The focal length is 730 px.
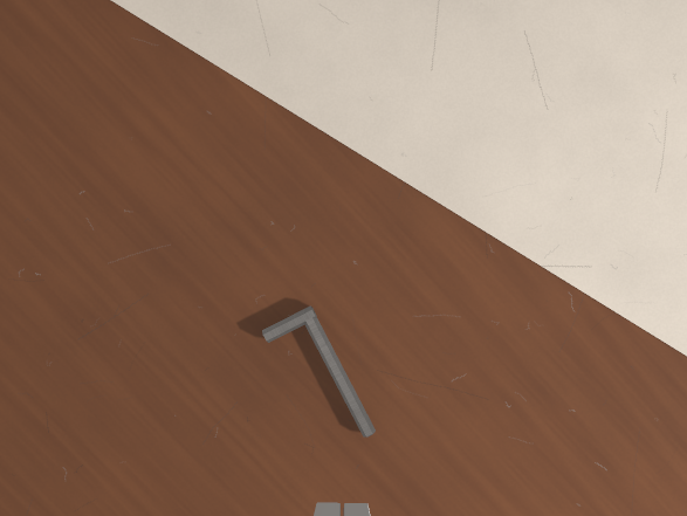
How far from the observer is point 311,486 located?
0.246 meters

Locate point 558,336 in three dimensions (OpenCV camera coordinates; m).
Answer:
(0.072, 0.026, 0.242)

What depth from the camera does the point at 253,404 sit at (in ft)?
0.801

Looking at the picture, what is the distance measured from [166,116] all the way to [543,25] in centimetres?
12.5

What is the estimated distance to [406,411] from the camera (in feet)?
0.802

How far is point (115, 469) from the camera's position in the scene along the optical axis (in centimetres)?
24.6

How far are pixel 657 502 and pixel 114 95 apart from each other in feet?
0.741

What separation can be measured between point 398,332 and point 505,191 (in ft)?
0.191

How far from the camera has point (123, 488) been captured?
0.247 meters

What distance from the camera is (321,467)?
246 mm

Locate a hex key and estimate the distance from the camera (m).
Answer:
[328, 358], 0.239 m

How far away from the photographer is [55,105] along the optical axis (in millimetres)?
236

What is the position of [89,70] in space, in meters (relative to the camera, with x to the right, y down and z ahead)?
(-0.082, -0.060, 0.235)

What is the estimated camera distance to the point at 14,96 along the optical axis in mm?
236

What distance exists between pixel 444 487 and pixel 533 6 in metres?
0.161
